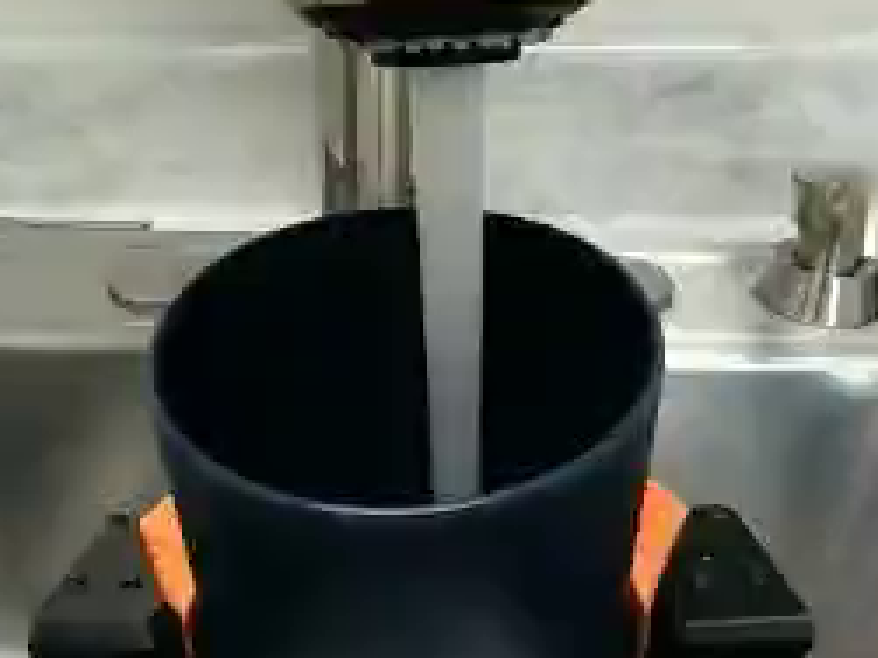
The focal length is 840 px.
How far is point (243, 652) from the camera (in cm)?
11.5
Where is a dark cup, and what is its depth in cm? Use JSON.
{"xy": [404, 652], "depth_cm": 10.3}
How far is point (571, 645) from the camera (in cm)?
11.4
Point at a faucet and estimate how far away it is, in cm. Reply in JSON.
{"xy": [823, 274], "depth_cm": 35.5}
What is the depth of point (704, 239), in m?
0.420
